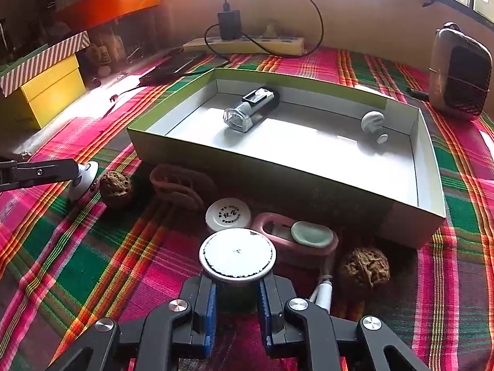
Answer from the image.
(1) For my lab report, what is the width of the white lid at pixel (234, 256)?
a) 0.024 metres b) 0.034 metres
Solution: b)
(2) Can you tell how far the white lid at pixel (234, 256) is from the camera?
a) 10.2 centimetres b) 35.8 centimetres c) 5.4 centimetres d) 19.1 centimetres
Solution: a)
